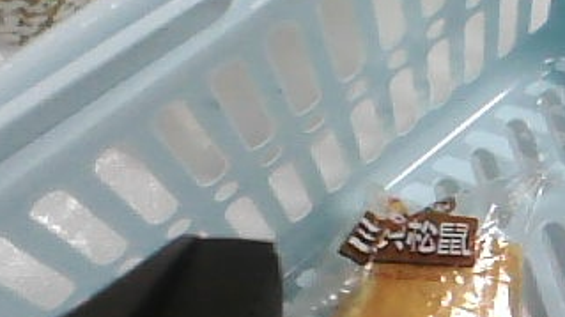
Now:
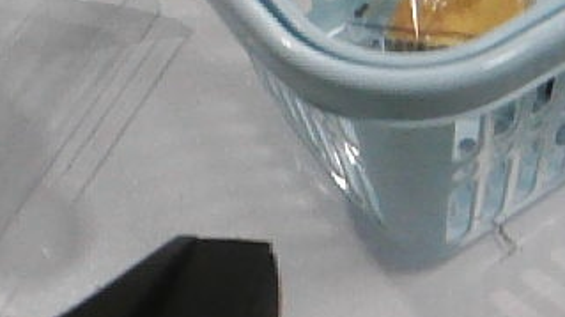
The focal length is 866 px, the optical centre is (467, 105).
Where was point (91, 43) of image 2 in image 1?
out of view
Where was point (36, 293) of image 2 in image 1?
out of view
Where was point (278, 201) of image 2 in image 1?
out of view
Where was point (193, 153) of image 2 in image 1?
out of view
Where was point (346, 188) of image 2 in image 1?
out of view
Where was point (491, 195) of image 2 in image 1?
out of view
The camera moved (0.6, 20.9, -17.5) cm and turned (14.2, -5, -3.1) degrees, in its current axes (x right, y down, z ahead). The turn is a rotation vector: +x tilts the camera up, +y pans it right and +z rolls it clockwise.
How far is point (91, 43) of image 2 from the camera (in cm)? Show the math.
In image 1: out of view, so can't triangulate
Depth ≈ 51.9 cm
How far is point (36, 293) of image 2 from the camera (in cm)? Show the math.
In image 1: out of view, so can't triangulate
Depth ≈ 42.1 cm
